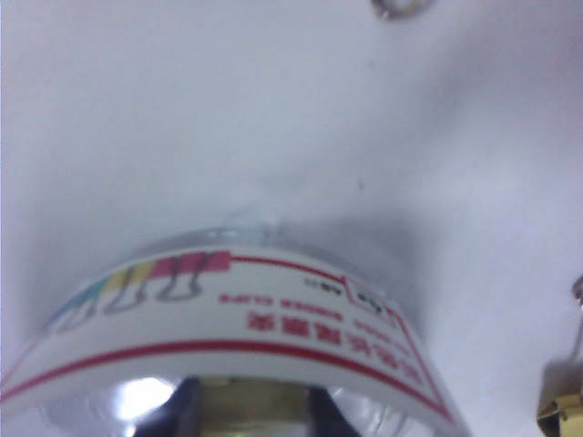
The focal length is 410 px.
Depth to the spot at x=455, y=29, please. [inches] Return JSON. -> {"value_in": 3.1}
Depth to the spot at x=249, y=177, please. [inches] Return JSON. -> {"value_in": 3.4}
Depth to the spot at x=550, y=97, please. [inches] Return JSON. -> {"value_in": 3.4}
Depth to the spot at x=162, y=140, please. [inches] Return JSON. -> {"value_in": 3.3}
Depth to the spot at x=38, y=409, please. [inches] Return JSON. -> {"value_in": 4.1}
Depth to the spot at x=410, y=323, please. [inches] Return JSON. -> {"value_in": 4.0}
